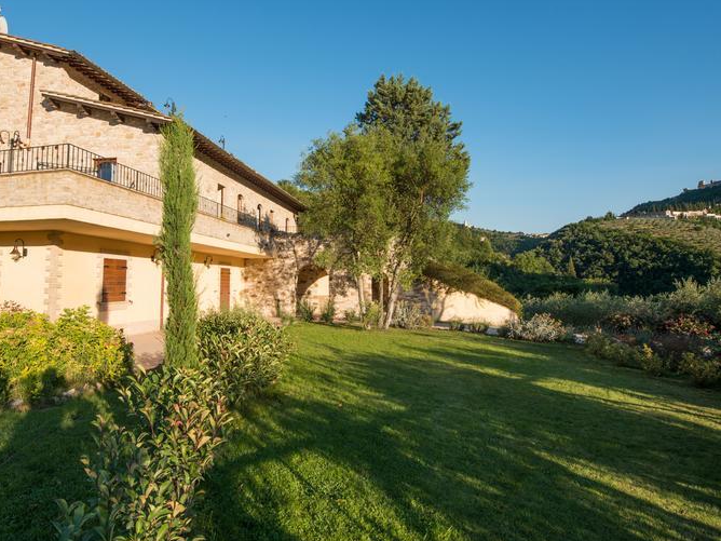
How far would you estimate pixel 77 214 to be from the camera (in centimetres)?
822

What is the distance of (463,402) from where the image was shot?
7.89 m

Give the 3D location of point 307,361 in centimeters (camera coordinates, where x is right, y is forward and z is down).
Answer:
(-137, 1000, 209)

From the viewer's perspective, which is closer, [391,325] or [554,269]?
[391,325]

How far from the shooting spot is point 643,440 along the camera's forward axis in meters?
6.83

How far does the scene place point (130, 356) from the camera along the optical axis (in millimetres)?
7870

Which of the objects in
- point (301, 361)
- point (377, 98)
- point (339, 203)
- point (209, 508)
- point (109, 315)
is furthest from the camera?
point (377, 98)

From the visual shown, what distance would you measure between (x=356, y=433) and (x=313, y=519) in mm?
2074

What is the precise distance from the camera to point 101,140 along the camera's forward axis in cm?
1191

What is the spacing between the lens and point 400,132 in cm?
3018

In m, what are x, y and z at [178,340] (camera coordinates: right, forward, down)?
(-2.74, 5.95, 1.03)

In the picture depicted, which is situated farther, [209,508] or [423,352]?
[423,352]

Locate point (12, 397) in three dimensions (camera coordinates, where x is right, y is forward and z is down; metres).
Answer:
(-5.29, 5.71, 1.93)

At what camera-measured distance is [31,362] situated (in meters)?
5.98

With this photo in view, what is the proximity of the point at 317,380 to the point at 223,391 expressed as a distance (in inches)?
107

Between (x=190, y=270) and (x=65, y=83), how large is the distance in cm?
1068

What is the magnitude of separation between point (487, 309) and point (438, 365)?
12.4 m

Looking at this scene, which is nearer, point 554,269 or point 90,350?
point 90,350

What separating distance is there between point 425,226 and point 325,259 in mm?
4324

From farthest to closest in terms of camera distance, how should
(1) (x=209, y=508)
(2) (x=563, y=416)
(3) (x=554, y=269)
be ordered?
(3) (x=554, y=269), (2) (x=563, y=416), (1) (x=209, y=508)

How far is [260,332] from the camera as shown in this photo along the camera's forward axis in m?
7.77

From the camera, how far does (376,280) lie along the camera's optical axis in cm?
2075

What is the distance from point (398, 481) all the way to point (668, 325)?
14.9 meters
